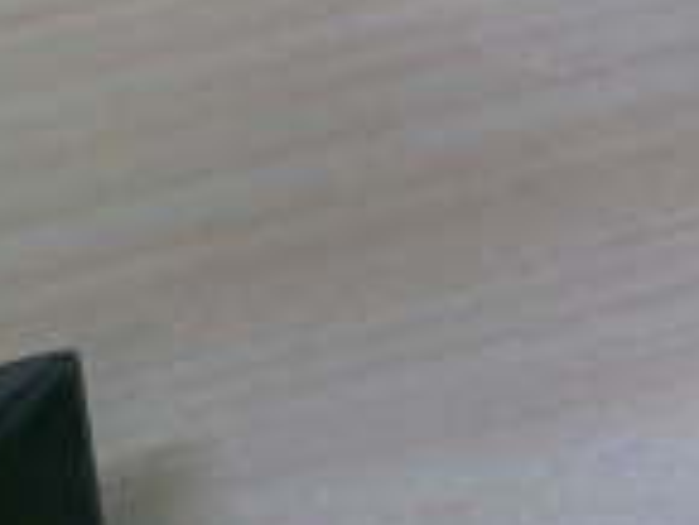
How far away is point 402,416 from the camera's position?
113 mm

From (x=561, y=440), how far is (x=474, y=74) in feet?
0.158

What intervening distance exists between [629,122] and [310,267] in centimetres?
4.3

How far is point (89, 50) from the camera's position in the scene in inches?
5.50

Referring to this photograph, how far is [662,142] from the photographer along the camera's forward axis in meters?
0.124

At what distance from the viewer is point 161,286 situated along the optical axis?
0.402ft

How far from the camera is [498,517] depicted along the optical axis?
0.107 meters

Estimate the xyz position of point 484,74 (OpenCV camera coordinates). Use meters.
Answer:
(0.017, -0.023, 0.131)

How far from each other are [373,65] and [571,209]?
3.2 centimetres

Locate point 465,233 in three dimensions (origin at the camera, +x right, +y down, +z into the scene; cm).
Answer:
(1.4, -0.3, 12.1)

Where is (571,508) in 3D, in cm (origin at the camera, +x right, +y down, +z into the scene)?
(2.3, 2.6, 10.6)

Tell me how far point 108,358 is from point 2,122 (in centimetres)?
3.5

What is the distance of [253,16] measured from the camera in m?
0.140

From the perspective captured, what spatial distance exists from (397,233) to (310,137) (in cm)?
1.7

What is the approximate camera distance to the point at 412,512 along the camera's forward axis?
0.108 m

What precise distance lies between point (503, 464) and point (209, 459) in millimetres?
31

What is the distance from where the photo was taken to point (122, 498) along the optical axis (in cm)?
11.3

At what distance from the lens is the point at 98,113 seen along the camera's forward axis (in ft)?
0.441
